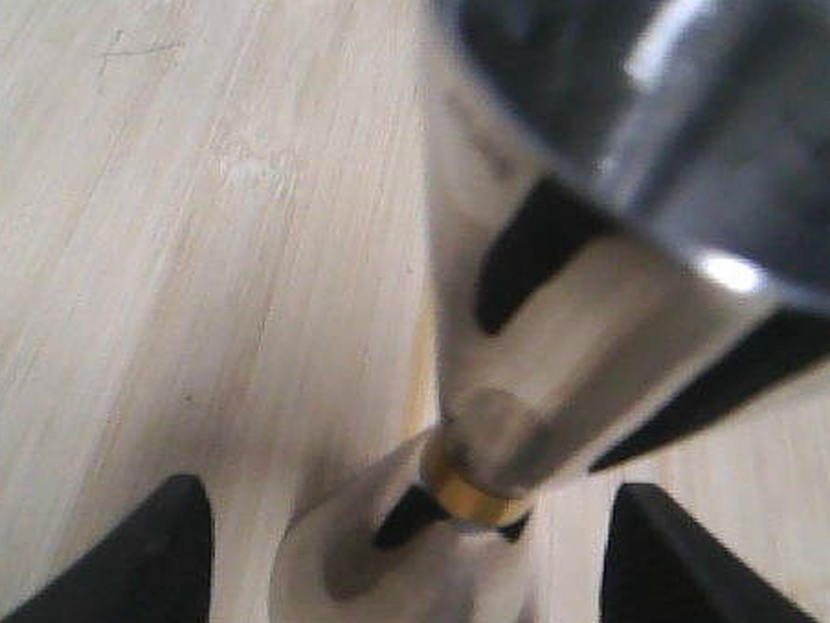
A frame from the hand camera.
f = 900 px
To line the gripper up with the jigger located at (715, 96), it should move 3cm to the right and 6cm up.
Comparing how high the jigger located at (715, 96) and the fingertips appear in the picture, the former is higher.
